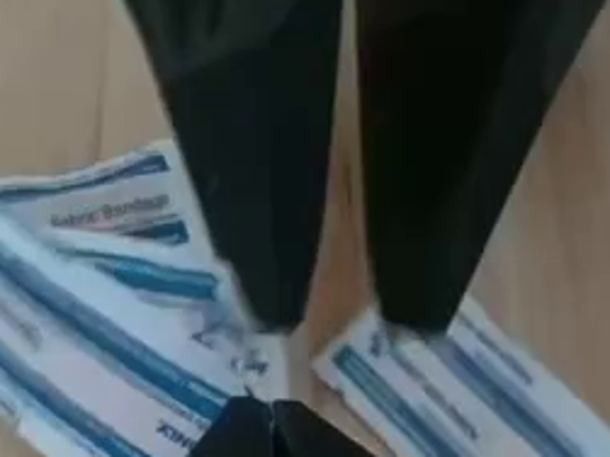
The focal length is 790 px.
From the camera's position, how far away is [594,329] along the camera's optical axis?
0.177 metres

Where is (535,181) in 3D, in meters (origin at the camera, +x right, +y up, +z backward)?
(0.052, 0.010, -0.193)

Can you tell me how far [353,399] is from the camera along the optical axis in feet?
0.527

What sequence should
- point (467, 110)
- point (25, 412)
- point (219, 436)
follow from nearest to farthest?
point (219, 436) < point (467, 110) < point (25, 412)

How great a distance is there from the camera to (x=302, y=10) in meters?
0.108

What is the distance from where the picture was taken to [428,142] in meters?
0.122

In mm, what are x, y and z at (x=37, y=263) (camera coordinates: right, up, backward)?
(-56, -7, -158)

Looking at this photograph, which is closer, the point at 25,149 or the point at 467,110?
the point at 467,110

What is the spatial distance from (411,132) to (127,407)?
76 millimetres

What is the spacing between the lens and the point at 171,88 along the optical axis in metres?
0.103

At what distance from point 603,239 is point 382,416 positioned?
0.068m

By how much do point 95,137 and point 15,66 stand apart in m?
0.026

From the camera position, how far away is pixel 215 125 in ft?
0.346

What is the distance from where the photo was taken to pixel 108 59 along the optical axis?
180mm

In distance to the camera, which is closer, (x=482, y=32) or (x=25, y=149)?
(x=482, y=32)

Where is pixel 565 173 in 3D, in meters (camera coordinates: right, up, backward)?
(0.059, 0.012, -0.194)

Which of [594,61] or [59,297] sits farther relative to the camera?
[594,61]

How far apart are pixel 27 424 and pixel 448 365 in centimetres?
8.7

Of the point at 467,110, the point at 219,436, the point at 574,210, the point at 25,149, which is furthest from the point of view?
the point at 574,210

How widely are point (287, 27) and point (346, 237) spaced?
7.9 cm

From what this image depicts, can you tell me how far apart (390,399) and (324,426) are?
2.71 inches

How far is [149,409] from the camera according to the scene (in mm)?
152

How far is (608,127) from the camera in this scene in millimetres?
198
